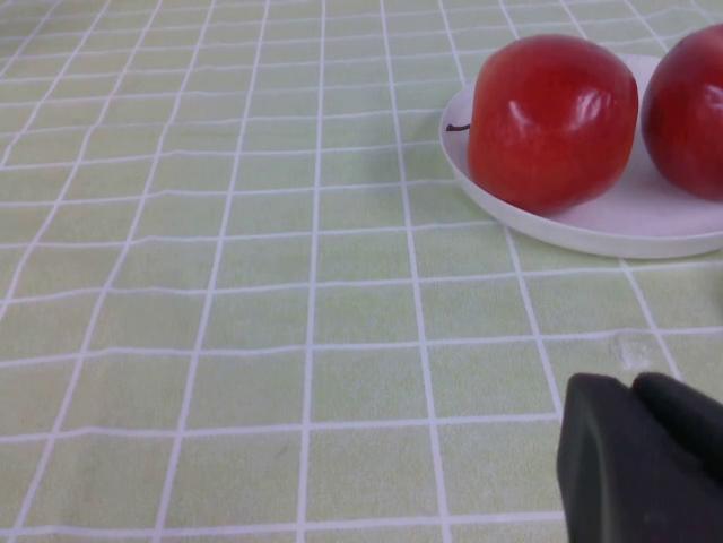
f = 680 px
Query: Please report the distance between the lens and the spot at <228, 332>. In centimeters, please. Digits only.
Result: 30.2
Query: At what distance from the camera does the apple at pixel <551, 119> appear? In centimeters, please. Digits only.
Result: 29.1
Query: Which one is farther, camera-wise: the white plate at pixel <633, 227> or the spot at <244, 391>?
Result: white plate at pixel <633, 227>
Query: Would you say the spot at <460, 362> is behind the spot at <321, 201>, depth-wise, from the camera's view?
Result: no
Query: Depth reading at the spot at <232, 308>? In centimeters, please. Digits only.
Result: 31.2
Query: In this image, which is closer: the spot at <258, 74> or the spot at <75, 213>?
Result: spot at <75, 213>
